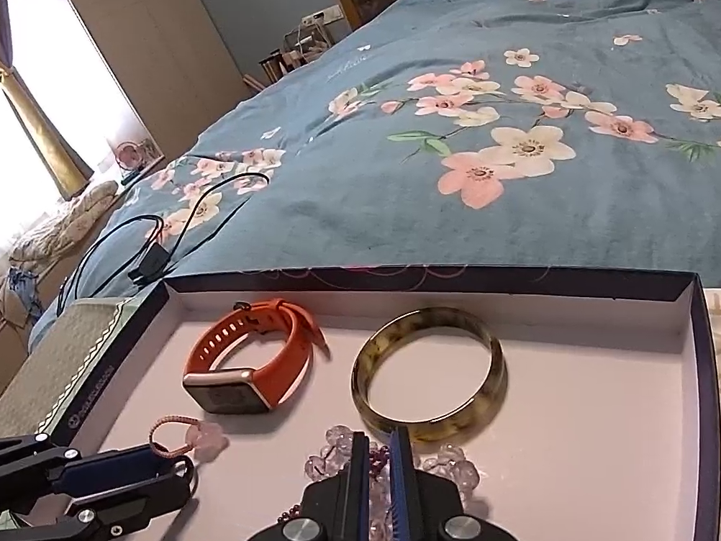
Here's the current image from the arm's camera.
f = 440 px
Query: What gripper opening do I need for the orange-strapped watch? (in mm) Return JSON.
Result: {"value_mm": 68}
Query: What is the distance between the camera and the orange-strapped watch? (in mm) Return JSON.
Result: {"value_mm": 188}
